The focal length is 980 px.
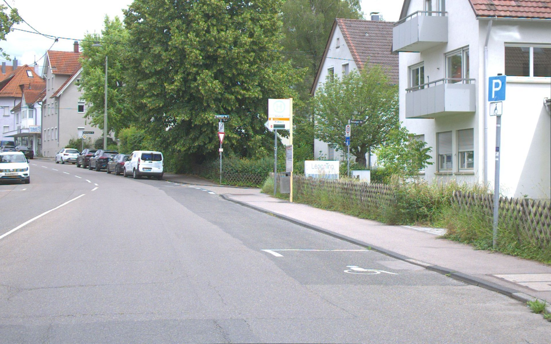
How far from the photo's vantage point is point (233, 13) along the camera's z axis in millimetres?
60970

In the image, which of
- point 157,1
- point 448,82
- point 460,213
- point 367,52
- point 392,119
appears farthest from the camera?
point 367,52

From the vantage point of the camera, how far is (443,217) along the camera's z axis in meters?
21.4

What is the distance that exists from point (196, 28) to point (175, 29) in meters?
1.32

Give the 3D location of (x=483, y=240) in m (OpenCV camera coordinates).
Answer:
(3.61, 1.23, 16.89)

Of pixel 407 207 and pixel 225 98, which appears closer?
pixel 407 207

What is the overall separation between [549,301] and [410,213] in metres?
11.2

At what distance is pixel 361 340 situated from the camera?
8.42 meters

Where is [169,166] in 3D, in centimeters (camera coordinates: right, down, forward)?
(-651, -12, 6159)

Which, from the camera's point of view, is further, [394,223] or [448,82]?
[448,82]

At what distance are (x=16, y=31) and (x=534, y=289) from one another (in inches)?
1766

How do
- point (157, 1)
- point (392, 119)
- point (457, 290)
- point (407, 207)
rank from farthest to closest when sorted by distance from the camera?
point (157, 1)
point (392, 119)
point (407, 207)
point (457, 290)

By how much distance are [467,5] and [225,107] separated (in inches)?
1073

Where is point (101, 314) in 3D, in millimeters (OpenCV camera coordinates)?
(-1680, 1417, 9580)

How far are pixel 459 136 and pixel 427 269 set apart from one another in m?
22.6

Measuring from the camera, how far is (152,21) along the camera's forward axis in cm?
6372

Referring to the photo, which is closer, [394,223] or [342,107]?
[394,223]

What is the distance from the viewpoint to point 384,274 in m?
13.6

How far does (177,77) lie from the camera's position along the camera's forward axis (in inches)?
2440

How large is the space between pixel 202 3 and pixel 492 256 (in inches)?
1882

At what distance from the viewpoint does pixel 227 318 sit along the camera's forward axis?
9430 mm

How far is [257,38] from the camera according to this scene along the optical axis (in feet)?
199

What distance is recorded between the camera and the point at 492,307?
10677mm
